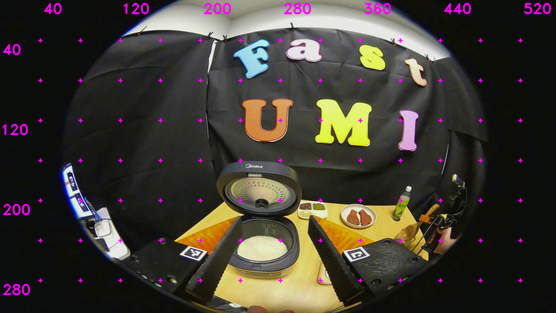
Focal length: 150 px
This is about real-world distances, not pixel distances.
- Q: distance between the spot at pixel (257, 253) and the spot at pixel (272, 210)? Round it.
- Approximately 17 centimetres.
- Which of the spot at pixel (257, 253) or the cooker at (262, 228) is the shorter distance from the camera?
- That would be the spot at pixel (257, 253).
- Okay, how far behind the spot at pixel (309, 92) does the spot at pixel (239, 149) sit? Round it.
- 16 centimetres more distance.
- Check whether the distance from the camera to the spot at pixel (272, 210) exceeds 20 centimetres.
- Yes
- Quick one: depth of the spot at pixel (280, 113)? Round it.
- It's about 78 centimetres away.
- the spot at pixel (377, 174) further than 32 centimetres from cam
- Yes
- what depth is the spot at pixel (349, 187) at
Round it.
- It's roughly 77 centimetres from the lens.
